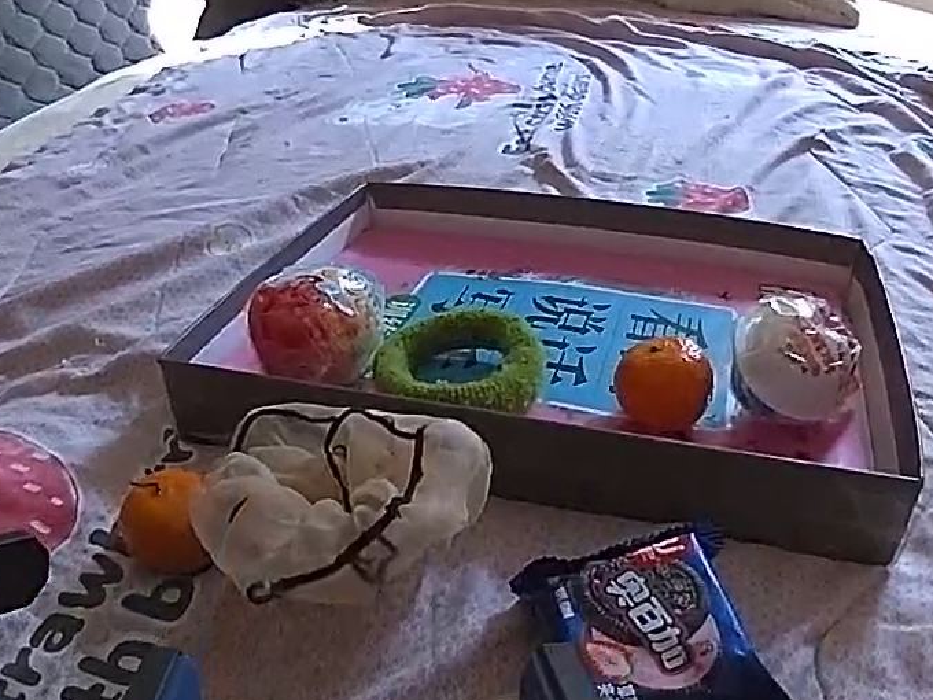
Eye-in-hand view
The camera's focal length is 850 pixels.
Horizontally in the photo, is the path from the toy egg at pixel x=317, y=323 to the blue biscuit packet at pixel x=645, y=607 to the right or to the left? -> right
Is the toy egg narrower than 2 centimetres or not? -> nope
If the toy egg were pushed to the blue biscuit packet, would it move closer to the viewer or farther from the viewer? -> closer
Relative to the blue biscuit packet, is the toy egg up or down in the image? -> up
